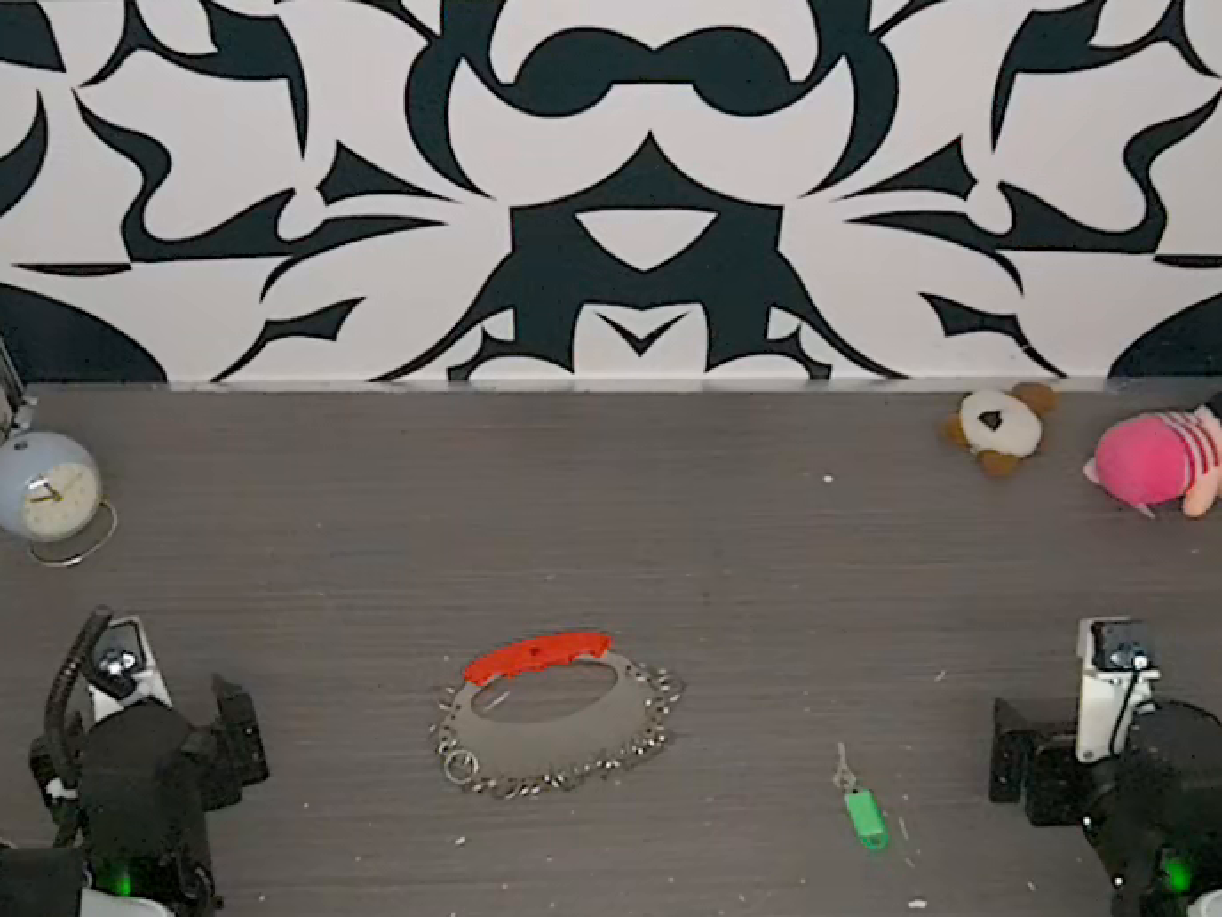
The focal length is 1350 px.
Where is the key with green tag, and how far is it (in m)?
(865, 813), 0.973 m
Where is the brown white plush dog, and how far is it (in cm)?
(999, 430), 118.2 cm
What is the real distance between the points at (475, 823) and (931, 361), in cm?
63.1
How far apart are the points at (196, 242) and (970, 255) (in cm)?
67.6
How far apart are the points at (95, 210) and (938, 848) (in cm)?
85.3
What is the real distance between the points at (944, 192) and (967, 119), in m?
0.070
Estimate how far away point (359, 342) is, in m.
1.251
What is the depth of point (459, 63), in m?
1.045
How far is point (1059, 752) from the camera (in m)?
0.873
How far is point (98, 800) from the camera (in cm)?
72.1
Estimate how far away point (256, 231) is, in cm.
115.5
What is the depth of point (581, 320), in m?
1.233
